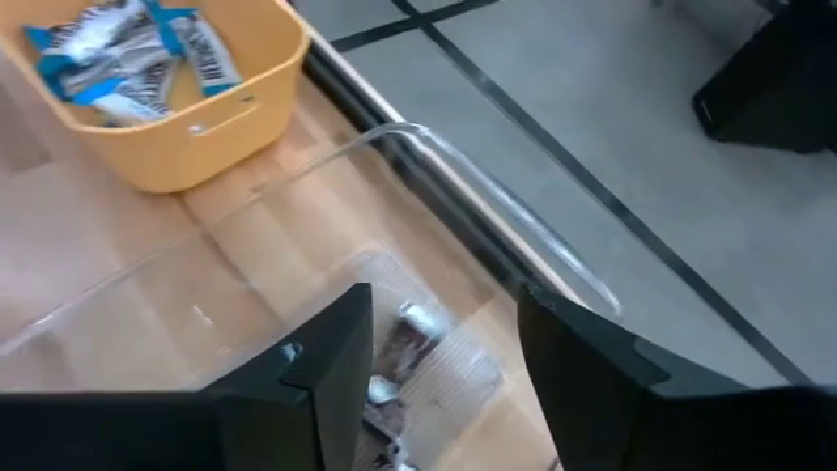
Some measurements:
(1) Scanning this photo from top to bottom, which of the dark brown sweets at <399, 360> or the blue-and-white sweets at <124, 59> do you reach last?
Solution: the dark brown sweets
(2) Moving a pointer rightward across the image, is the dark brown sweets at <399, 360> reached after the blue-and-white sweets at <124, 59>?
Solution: yes
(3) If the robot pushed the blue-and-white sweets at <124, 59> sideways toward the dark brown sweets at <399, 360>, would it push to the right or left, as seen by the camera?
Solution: right
